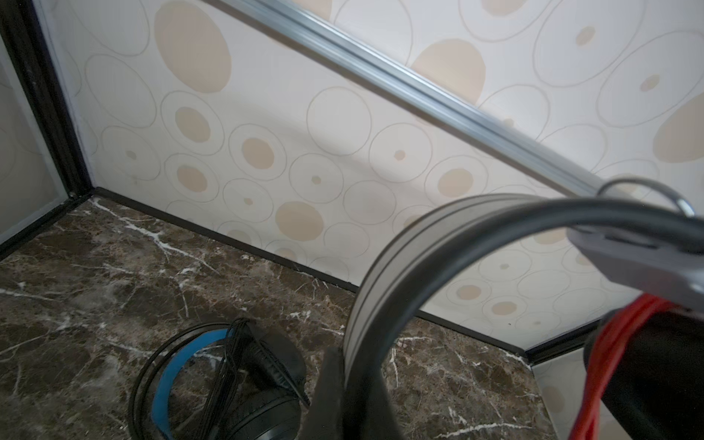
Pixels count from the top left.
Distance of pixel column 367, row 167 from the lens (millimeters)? 439 mm from the camera.
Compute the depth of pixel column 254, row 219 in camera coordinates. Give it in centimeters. Around 53.9 cm.
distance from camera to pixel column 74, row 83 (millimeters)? Approximately 390 mm.
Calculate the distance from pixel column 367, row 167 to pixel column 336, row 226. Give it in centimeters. Approximately 15.0 cm.
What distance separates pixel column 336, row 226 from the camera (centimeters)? Pixel column 336, row 226 sits about 53.3 cm away.
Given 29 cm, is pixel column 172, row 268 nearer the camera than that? no
